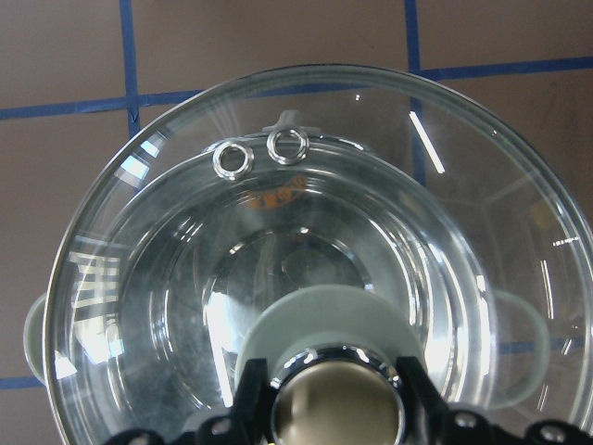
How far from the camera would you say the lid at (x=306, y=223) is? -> ~269mm.
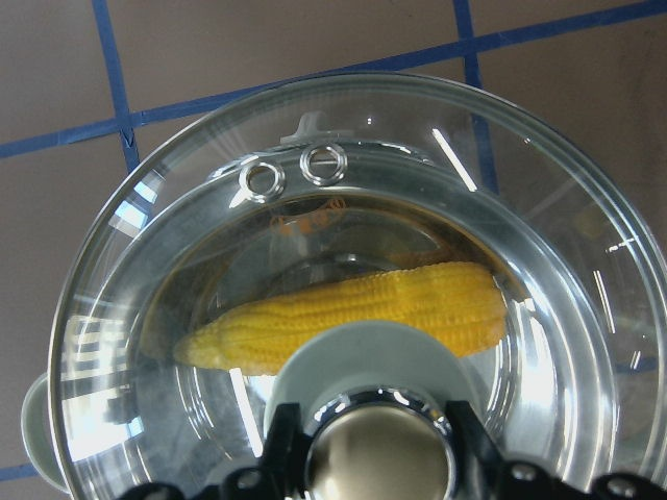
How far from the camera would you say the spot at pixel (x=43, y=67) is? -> ~337mm.
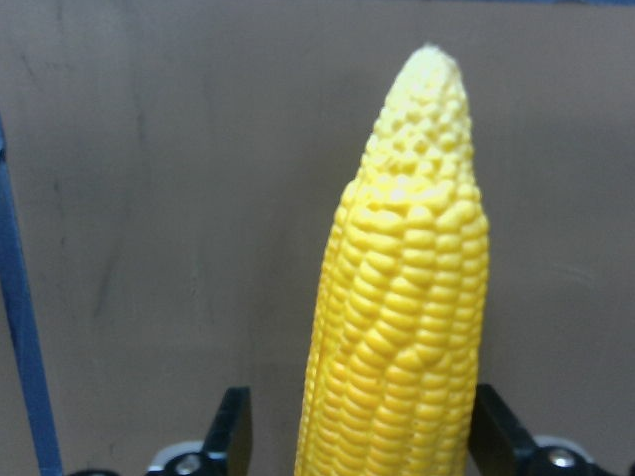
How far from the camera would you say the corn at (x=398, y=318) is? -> ~105mm.
